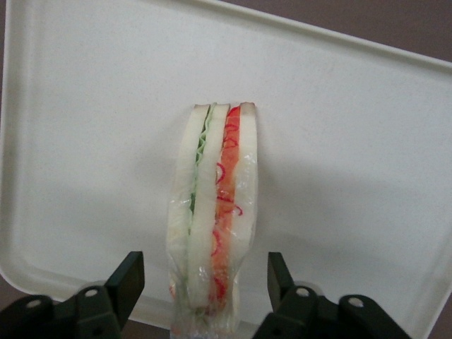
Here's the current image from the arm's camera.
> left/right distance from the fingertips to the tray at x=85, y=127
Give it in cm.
Estimate: 10.1 centimetres to the left.
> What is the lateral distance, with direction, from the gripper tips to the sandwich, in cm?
Maybe 0.4 centimetres to the right.
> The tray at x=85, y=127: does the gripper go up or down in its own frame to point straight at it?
Move up.
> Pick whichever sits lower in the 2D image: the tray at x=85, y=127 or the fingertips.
In the 2D image, the fingertips appear lower than the tray at x=85, y=127.
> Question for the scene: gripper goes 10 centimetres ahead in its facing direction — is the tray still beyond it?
no
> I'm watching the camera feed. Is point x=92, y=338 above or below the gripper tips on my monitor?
In the image, point x=92, y=338 is below the gripper tips.
